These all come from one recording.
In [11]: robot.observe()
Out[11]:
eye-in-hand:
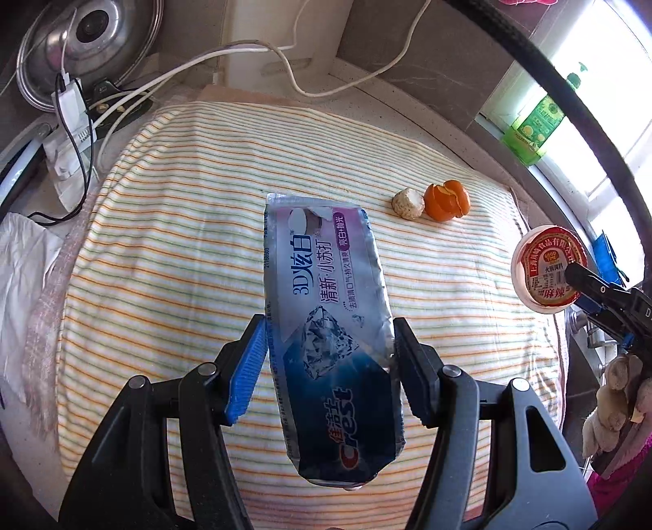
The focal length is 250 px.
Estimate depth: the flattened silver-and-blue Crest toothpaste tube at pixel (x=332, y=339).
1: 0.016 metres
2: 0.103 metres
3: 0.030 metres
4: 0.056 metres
2
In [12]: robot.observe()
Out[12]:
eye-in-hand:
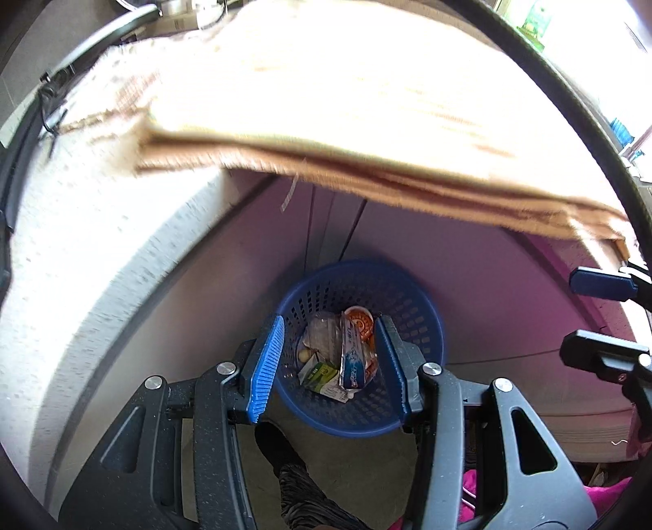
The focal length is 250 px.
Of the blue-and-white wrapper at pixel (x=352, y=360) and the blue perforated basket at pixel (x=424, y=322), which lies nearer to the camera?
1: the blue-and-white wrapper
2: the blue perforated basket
2
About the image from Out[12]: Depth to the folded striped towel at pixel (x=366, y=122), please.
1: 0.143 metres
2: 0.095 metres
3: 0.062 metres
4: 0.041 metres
1
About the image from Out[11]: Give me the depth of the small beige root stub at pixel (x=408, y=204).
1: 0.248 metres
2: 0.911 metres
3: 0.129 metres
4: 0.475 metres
1
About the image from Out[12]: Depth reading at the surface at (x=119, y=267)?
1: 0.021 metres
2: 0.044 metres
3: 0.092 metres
3
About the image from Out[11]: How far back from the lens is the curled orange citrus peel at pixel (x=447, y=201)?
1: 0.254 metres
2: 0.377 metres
1
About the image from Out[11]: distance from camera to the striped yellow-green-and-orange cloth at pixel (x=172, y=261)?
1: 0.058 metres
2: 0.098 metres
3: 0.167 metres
3
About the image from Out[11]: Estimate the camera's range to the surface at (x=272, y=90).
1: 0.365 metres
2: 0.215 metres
1
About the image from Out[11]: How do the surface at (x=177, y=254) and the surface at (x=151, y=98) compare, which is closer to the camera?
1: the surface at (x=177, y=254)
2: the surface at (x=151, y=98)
1
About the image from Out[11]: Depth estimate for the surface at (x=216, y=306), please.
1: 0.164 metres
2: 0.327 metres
1
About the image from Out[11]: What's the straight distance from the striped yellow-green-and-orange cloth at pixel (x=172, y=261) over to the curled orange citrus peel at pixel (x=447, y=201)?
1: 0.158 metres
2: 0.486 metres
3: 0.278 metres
3
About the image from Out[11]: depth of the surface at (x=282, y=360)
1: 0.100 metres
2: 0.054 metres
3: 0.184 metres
1
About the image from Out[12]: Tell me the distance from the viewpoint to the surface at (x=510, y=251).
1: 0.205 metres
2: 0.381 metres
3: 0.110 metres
1
